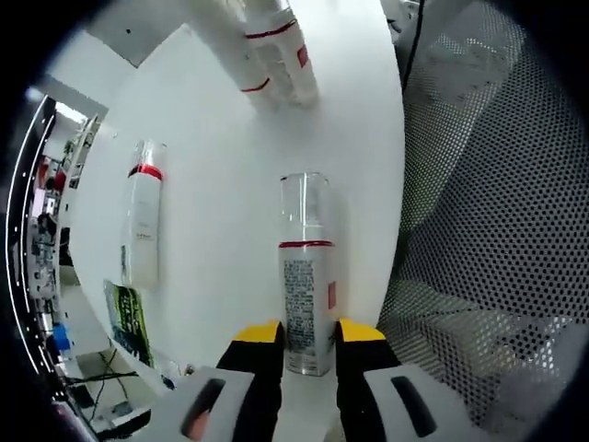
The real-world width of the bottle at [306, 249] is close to 3 cm.
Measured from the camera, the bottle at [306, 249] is 10 cm away.
